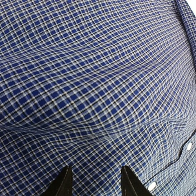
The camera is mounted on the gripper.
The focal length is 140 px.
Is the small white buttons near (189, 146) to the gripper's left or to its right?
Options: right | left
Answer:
right
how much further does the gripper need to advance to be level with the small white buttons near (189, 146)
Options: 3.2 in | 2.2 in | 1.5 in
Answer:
2.2 in
